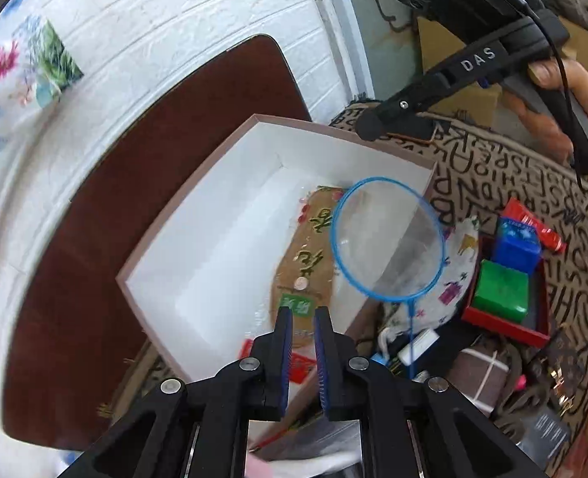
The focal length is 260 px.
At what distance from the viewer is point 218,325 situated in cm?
31.7

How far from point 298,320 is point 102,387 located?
1.177 ft

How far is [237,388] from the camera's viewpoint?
6.5cm

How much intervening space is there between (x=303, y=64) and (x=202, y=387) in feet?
1.701

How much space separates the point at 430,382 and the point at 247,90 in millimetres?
367

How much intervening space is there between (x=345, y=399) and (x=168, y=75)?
1.195 feet

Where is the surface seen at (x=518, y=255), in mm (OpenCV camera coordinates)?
(226, 14, 186)

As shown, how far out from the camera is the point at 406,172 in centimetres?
23.3

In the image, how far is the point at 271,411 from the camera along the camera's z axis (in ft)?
0.205

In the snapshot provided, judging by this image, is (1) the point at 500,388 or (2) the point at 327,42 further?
(2) the point at 327,42

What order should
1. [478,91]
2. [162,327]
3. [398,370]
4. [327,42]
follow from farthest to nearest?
[478,91], [327,42], [162,327], [398,370]

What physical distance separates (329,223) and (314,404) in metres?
0.211

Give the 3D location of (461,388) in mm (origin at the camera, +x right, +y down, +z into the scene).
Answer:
(132, 118, 147)

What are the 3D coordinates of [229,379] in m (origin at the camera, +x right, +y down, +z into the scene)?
(-0.020, 0.043, 0.069)

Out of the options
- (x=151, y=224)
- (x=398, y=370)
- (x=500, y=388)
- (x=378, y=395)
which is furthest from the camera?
(x=151, y=224)

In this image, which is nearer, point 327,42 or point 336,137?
point 336,137

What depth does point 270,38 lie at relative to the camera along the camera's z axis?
288 millimetres

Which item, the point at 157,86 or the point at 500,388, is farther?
the point at 157,86

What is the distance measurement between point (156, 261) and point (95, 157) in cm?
15.8

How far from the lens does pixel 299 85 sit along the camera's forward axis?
1.415ft

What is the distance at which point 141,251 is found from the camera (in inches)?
10.99

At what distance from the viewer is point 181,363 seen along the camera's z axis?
20.3 cm

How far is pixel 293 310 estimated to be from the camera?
0.925ft
